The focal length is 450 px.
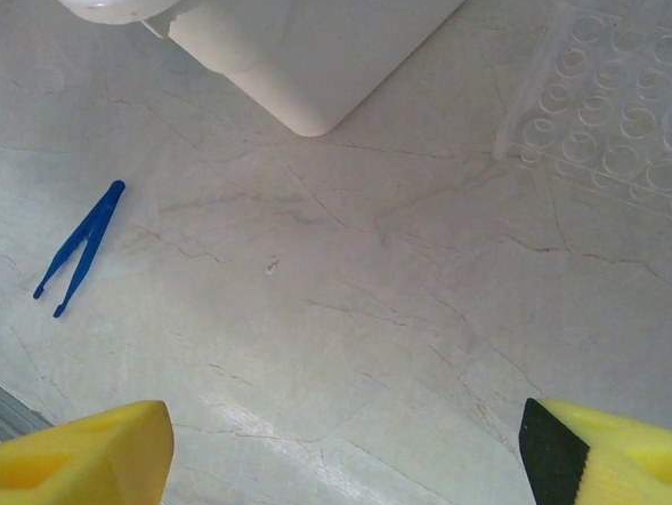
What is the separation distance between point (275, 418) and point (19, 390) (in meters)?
0.201

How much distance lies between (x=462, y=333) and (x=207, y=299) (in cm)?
16.0

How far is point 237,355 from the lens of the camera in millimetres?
279

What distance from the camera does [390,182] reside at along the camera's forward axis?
0.267 meters

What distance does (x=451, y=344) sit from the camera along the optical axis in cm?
24.4

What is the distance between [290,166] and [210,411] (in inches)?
6.39

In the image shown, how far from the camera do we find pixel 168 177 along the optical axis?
314mm

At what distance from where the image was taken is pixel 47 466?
0.070m

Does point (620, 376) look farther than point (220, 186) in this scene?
No

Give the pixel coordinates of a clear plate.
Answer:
(618,115)

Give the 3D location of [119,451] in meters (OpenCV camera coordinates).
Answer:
(-0.036, 0.033, 0.074)

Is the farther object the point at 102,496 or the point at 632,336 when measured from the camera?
the point at 632,336

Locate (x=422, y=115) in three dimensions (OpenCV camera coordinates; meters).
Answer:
(0.052, -0.082, 0.268)

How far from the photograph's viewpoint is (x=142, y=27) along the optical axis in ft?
1.118

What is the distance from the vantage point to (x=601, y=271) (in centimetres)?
22.8

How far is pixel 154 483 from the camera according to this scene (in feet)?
0.284

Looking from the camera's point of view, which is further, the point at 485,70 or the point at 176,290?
the point at 176,290

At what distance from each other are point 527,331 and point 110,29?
0.371 metres
